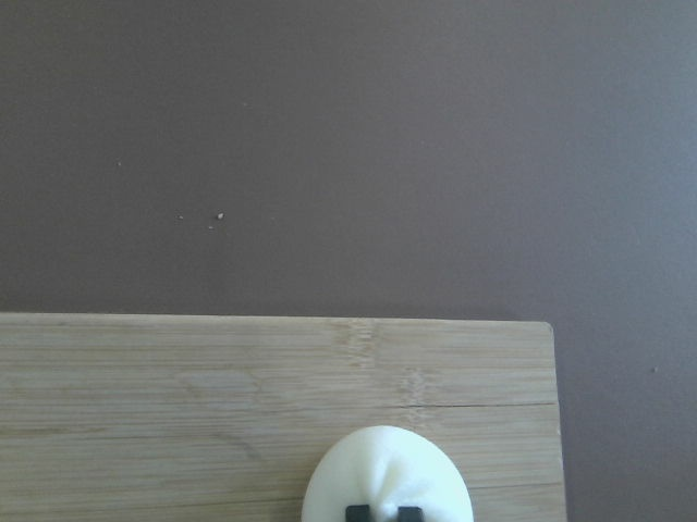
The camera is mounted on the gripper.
The distance from the camera to pixel 253,269 is 211 mm.
From the viewpoint of this photo, pixel 403,454 is 169 mm away.
When pixel 503,27 and pixel 249,61 are compared by distance to the camera, the closer is pixel 249,61.
The photo places pixel 9,321 at a depth of 172 mm.
The distance from the camera to pixel 303,343 comes out to 192 mm.
Going straight from pixel 253,269 to pixel 403,454 covers 95 mm.
The z-distance from the camera to pixel 251,399 is 184 mm.
